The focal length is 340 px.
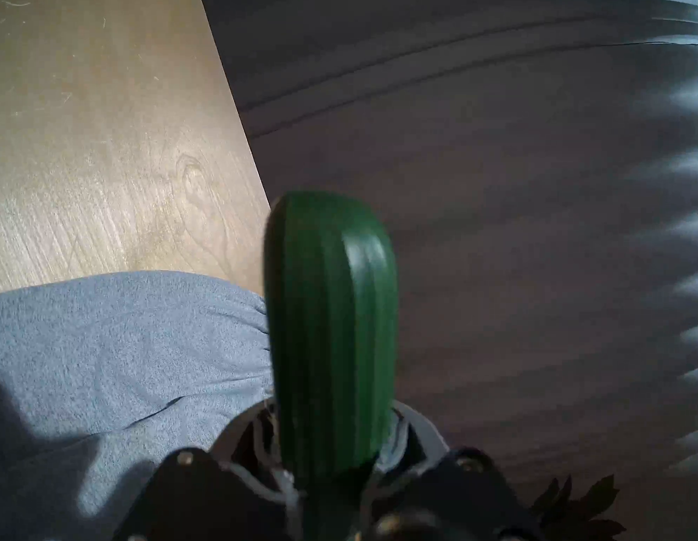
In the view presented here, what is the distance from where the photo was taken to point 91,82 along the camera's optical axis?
19.7 centimetres

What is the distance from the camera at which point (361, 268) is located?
0.233ft

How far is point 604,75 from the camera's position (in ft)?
3.096

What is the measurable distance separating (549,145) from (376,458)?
120.0 cm

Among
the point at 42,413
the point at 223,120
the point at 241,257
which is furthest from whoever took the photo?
the point at 223,120

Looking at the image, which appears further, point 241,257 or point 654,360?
point 654,360

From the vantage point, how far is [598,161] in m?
1.022

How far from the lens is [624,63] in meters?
0.925

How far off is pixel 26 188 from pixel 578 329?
4.693 feet

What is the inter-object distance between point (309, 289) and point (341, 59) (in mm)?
1099

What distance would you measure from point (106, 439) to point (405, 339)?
44.44 inches

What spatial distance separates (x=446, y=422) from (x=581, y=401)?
538 mm

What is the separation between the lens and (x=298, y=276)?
68 millimetres

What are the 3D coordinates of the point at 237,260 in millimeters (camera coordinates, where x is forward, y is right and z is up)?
(349, -115, 12)

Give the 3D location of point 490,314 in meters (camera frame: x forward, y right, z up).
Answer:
(1.168, 0.492, -0.150)

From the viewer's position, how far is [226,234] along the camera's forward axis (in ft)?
1.115

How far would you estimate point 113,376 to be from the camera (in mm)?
164

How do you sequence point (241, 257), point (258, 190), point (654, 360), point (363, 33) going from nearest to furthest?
point (241, 257) < point (258, 190) < point (363, 33) < point (654, 360)

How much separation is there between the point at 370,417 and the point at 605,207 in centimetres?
131.4

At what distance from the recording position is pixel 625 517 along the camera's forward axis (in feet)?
4.224

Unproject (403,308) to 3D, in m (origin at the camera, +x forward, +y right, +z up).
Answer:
(1.189, 0.192, -0.131)

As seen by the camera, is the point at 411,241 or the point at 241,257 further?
the point at 411,241

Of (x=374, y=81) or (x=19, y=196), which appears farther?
(x=374, y=81)
